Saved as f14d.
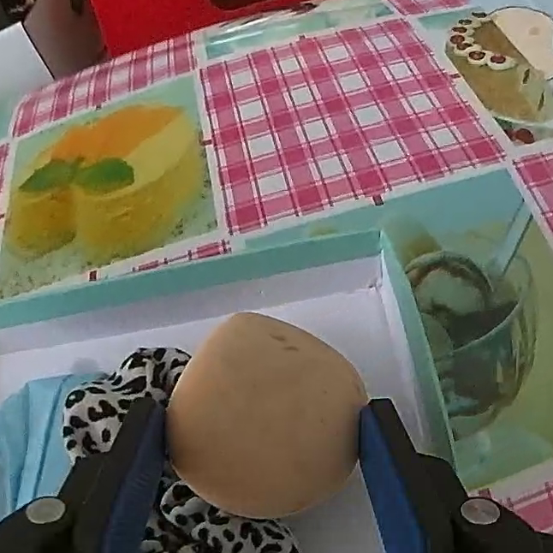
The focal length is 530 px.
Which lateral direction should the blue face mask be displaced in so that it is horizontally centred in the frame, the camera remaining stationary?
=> right
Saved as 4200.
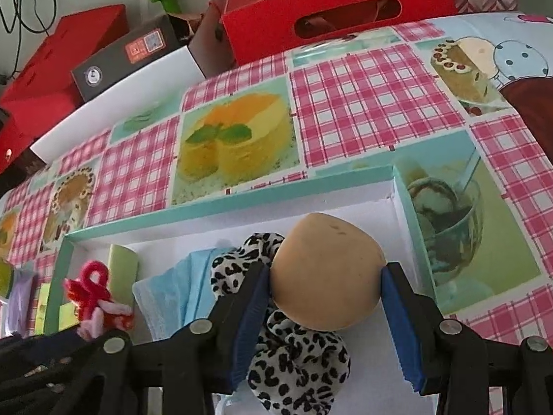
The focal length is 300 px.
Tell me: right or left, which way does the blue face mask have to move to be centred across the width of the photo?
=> right
